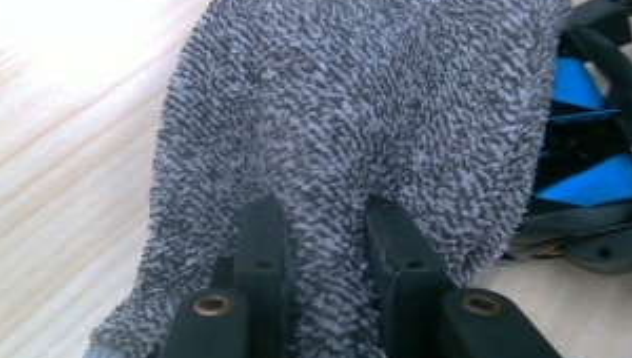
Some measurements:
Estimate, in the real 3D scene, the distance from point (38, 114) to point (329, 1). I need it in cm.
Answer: I'd say 12.2 cm.
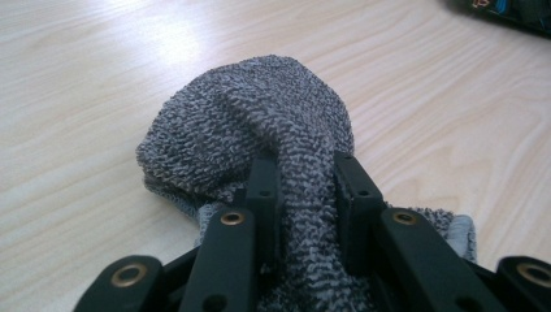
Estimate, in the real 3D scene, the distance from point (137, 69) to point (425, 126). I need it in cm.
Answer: I'd say 19.8 cm.
